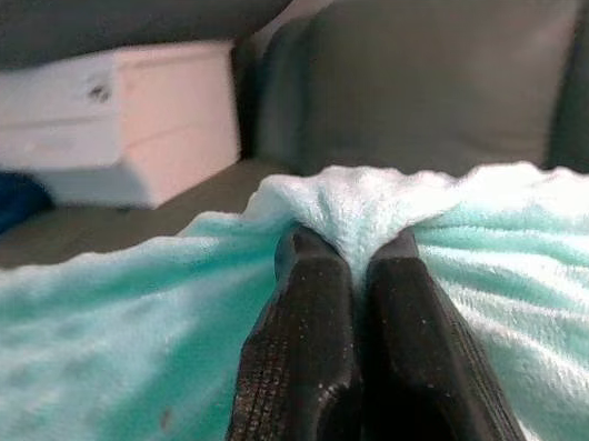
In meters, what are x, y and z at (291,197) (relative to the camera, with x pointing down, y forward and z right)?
(-0.005, 0.097, -0.001)

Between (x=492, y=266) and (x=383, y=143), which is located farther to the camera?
(x=383, y=143)

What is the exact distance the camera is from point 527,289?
10.0 centimetres

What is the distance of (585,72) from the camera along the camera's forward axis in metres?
0.793

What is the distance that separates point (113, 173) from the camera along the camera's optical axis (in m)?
0.873

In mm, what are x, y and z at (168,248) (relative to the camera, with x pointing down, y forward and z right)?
(7, 120, -34)

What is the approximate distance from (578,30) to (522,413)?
3.133 feet

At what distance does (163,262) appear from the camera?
0.119m

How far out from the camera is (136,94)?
82.1 cm

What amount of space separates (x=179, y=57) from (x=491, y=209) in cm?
90.8

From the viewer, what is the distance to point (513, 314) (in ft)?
0.305

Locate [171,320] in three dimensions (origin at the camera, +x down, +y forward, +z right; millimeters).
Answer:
(25, 112, -31)

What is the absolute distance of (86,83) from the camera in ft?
2.619

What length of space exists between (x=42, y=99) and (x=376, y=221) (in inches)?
36.97

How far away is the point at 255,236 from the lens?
0.111 m

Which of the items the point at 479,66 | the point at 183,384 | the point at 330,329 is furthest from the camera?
the point at 479,66

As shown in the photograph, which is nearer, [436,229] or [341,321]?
[341,321]

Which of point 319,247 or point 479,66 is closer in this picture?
point 319,247

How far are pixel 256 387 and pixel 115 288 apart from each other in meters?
0.079

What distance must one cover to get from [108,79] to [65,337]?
2.487 feet

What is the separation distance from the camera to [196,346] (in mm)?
105

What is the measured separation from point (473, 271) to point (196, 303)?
68 millimetres

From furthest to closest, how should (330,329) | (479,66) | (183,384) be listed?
1. (479,66)
2. (183,384)
3. (330,329)
